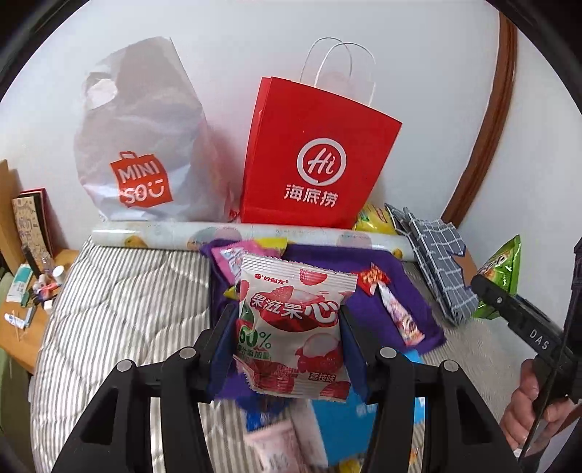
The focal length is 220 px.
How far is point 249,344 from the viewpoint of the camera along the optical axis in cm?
9.3

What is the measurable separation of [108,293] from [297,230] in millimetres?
309

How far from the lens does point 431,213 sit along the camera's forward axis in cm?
64.2

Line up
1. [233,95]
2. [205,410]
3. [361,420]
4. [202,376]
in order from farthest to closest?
[233,95] > [205,410] > [361,420] > [202,376]

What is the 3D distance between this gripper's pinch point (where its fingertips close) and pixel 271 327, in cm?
3.8

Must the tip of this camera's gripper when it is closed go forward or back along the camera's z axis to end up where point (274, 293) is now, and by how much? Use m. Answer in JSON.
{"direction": "back", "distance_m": 0.025}

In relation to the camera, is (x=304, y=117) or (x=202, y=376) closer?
(x=202, y=376)

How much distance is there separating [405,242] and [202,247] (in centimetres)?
41.6

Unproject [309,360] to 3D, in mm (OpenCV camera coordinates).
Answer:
(10, 47, 90)

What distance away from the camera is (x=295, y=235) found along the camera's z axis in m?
0.358

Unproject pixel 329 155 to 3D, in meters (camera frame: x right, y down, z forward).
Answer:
(0.068, -0.157, 0.331)

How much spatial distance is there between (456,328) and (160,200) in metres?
0.586

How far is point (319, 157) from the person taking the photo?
0.332 metres

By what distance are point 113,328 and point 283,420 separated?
22.3 cm

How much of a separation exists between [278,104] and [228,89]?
149 mm

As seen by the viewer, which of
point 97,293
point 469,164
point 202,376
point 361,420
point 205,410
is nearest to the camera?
point 202,376

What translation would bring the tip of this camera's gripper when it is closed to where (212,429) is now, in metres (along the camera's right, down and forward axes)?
(-0.072, 0.137, 0.027)

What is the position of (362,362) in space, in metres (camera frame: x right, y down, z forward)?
(0.027, 0.039, 0.070)

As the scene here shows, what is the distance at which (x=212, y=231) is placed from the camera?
0.314 meters

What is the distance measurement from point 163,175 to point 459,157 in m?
0.786

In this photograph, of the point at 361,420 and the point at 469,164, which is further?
the point at 469,164

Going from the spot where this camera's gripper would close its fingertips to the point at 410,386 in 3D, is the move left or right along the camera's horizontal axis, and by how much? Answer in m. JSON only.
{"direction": "right", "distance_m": 0.039}

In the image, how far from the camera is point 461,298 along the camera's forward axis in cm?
37.7

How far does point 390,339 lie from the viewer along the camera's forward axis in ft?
0.949

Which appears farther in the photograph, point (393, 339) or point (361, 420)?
point (393, 339)

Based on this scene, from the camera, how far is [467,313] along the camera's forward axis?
0.350 metres

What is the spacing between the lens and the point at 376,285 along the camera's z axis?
362mm
